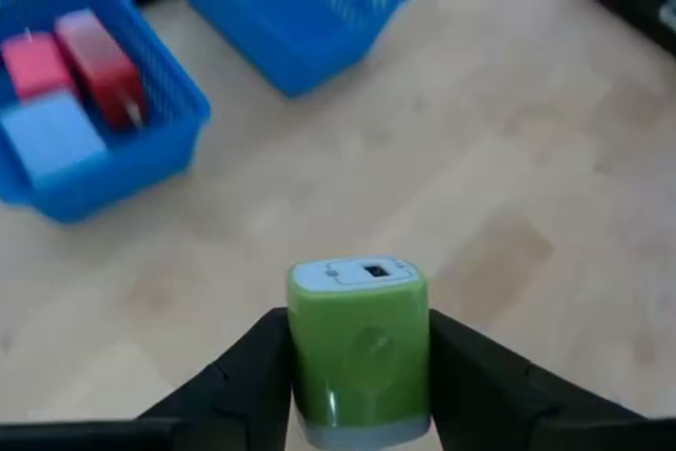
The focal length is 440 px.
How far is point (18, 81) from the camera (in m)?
0.253
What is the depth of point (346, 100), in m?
0.333
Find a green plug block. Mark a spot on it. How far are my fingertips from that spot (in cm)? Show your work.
Where the fingertips would meet: pixel (353, 324), depth ≈ 11.0 cm
Green plug block: pixel (359, 354), depth ≈ 8.5 cm
Ahead = object depth − fingertip depth = 8.5 − 11.0 = -2.5 cm
Right of the fingertips ≈ -0.1 cm
Down from the fingertips ≈ 0.2 cm
Straight-line distance = √(ahead² + right² + down²) = √((-2.5)² + (-0.1)² + 0.2²) = 2.5 cm
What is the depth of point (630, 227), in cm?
32.9
